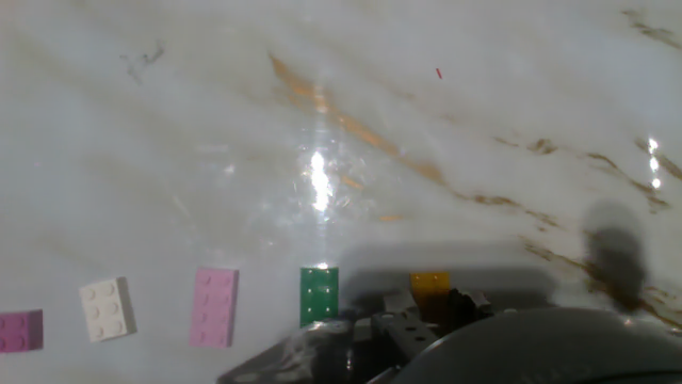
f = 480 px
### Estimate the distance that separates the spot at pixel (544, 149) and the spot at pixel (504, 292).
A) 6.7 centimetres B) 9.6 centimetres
A) 6.7 centimetres

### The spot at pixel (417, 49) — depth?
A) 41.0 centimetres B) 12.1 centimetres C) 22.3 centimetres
C) 22.3 centimetres

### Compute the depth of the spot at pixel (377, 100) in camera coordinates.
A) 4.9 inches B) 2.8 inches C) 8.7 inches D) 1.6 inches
C) 8.7 inches

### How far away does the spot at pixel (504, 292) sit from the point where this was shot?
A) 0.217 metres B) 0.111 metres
A) 0.217 metres

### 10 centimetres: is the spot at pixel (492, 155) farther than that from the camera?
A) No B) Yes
B) Yes

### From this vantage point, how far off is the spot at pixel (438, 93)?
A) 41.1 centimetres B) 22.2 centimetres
B) 22.2 centimetres

